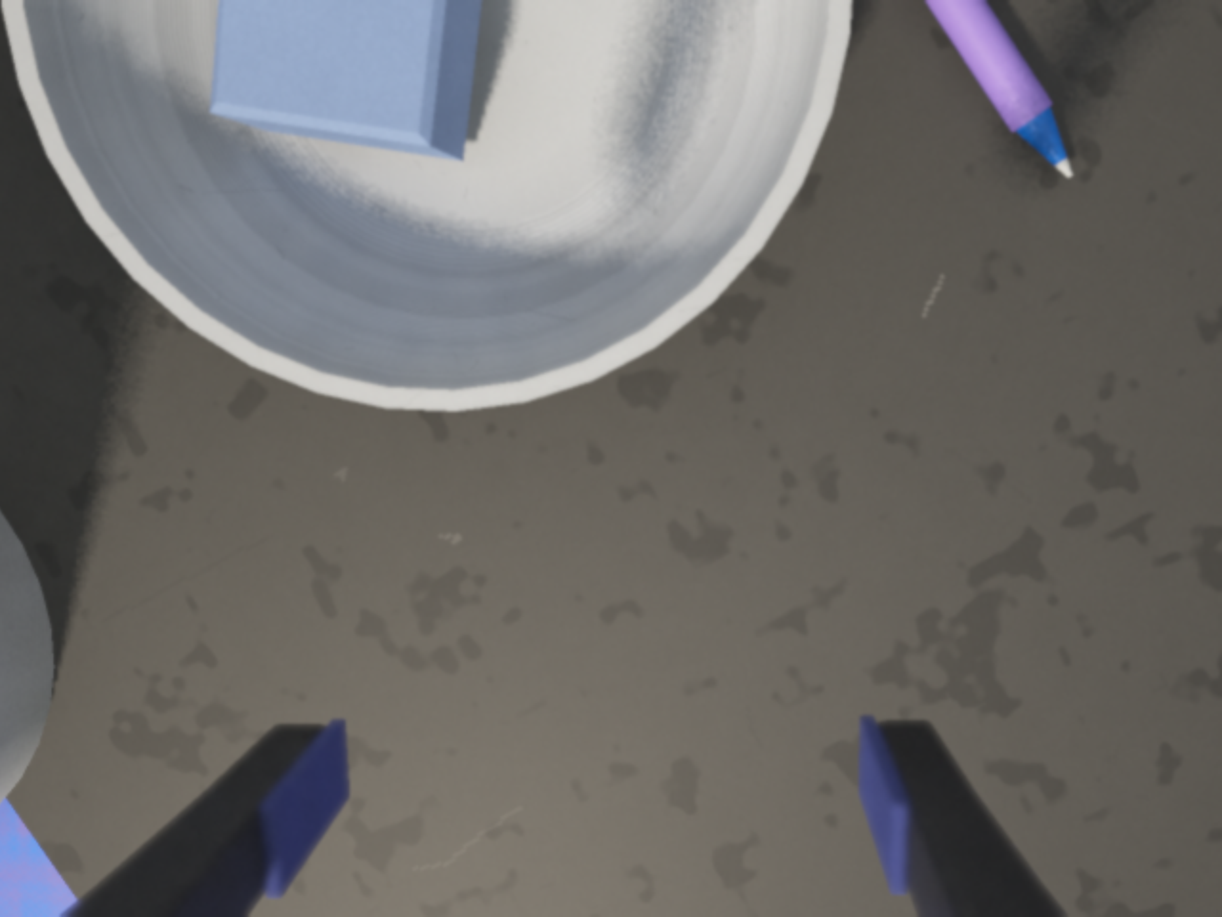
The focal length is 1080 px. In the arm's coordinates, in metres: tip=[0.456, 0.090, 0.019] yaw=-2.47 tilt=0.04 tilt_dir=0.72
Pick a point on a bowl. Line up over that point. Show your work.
Bowl: pixel (436, 253)
Where the gripper would land: (658, 562)
Offset right in the picture ≈ -0.035 m
Offset up in the picture ≈ 0.055 m
Picture right, in the arm's axes = (cos(yaw), sin(yaw)) = (cos(-2.47), sin(-2.47)) = (-0.783, -0.622)
Picture up, in the arm's axes = (-sin(yaw), cos(yaw)) = (0.622, -0.783)
Move = offset right × picture right + offset up × picture up = -0.035 × (-0.783, -0.622) + 0.055 × (0.622, -0.783) = (0.062, -0.021) m
Target = tip + move = (0.456, 0.090) + (0.062, -0.021) = (0.518, 0.069) m
Distance to move = √(0.062² + (-0.021)²) = 0.065 m
Lined up before moving (within 0.02 m)? 0.065 ≥ 0.02, so no
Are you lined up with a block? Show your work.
Block: pixel (350, 71)
Where the gripper would land: (658, 562)
Offset right in the picture ≈ -0.040 m
Offset up in the picture ≈ 0.079 m
Picture right, in the arm's axes = (cos(yaw), sin(yaw)) = (cos(-2.47), sin(-2.47)) = (-0.783, -0.622)
Picture up, in the arm's axes = (-sin(yaw), cos(yaw)) = (0.622, -0.783)
Move = offset right × picture right + offset up × picture up = -0.040 × (-0.783, -0.622) + 0.079 × (0.622, -0.783) = (0.080, -0.037) m
Target = tip + move = (0.456, 0.090) + (0.080, -0.037) = (0.536, 0.053) m
Distance to move = √(0.080² + (-0.037)²) = 0.088 m
Lined up (within 0.02 m)? 0.088 ≥ 0.02, so no
